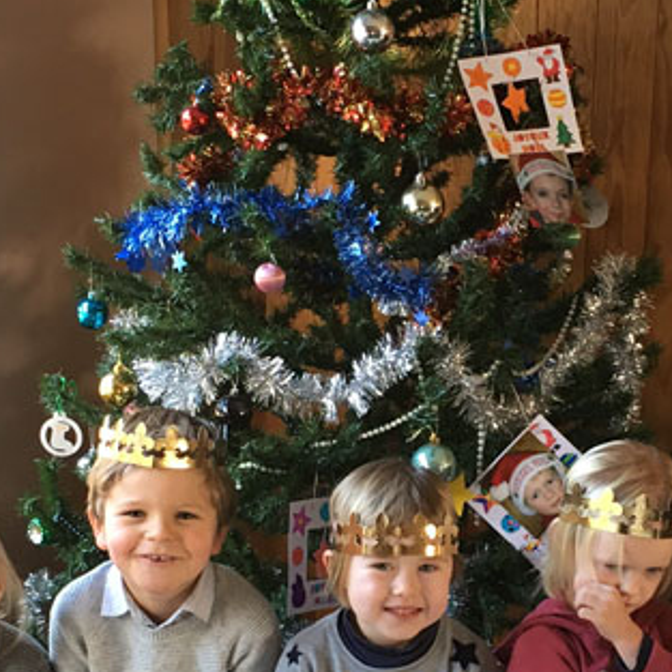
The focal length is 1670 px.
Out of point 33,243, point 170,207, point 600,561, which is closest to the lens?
point 600,561

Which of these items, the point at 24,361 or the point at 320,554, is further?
the point at 24,361

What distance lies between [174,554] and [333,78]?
70 cm

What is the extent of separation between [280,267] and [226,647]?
1.79 feet

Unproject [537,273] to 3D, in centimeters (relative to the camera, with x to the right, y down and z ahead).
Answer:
(29, -9, 242)

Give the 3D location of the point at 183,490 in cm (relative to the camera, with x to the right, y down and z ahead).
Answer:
(-19, 19, 210)

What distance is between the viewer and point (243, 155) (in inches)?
92.0

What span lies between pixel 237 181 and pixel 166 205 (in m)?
0.13

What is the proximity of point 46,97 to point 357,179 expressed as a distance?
0.86 metres

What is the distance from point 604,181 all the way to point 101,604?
126cm

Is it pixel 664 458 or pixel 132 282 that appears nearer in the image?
pixel 664 458

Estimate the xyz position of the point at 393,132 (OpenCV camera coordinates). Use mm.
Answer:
(80, -277, 2314)

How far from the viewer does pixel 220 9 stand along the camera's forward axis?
2.41 metres

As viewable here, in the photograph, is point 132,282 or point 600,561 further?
point 132,282

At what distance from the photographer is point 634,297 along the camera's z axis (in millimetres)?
2439

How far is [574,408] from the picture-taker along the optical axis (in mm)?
2412

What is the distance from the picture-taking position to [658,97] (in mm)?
2848

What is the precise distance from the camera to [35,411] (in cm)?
306

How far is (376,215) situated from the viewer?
2.33m

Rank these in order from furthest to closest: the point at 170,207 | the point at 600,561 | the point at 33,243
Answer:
1. the point at 33,243
2. the point at 170,207
3. the point at 600,561

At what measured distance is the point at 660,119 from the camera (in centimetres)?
285

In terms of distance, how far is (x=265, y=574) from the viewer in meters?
2.49

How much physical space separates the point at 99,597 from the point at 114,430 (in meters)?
0.22
